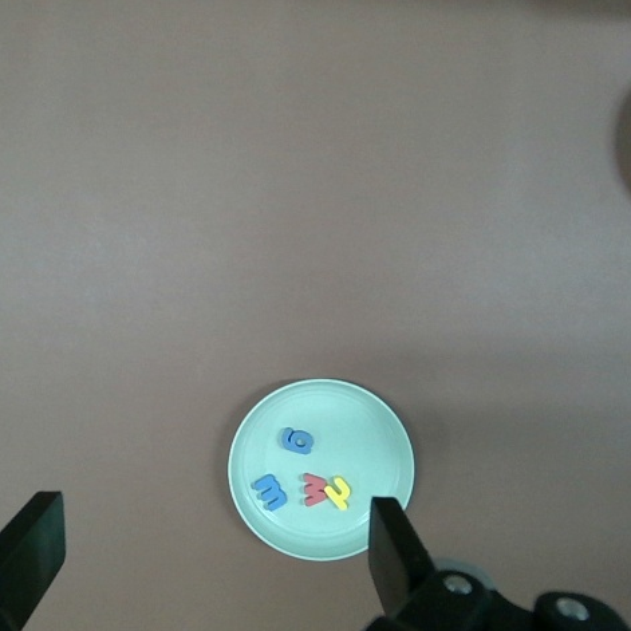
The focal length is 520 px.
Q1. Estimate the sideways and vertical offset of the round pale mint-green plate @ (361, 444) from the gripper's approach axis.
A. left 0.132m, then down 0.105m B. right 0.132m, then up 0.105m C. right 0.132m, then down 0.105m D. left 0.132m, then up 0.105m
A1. C.

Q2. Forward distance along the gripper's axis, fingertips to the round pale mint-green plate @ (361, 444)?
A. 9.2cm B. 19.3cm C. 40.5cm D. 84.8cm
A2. C.

